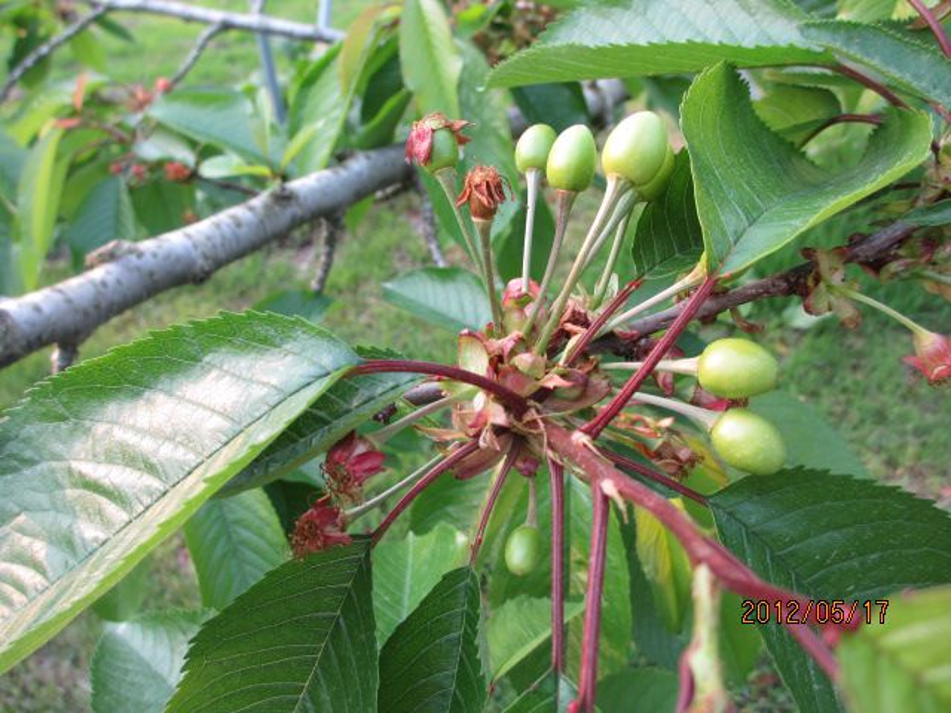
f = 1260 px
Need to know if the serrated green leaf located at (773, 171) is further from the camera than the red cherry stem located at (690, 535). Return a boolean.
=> True
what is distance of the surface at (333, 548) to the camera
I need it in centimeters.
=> ~21.3 centimeters.
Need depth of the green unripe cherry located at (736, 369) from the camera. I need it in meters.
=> ~0.196 meters.
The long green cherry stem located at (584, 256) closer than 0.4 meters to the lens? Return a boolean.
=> True
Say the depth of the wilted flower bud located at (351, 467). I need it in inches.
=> ~8.3 inches.
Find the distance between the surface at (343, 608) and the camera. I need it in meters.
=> ~0.212 meters.
